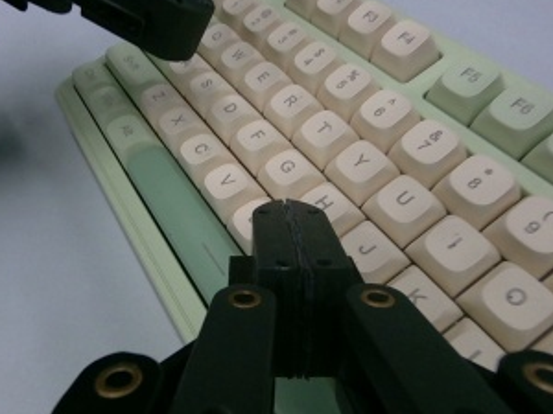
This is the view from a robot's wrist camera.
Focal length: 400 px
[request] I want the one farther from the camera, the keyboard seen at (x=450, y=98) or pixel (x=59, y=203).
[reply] pixel (x=59, y=203)
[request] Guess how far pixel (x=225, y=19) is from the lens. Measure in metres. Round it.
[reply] 0.19 metres
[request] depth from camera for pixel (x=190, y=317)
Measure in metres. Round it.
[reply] 0.12 metres
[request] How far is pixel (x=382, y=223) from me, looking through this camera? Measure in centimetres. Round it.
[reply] 12 centimetres
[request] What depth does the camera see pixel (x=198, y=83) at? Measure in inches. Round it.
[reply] 6 inches
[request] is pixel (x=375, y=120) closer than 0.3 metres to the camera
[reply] yes
